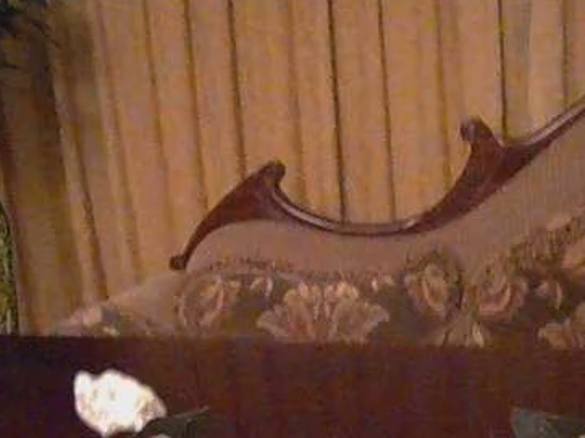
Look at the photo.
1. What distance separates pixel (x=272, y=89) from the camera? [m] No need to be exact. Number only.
2.3
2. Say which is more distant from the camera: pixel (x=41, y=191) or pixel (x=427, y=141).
pixel (x=41, y=191)
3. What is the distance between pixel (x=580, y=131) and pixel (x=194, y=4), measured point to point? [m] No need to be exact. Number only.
1.4
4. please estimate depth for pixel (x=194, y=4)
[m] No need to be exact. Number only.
2.3
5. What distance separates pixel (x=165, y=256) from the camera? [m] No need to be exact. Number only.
2.5
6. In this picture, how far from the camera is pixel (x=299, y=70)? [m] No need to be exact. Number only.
2.2
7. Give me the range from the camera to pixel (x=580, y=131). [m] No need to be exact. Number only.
1.5
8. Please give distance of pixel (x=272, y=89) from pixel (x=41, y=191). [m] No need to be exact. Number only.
1.1
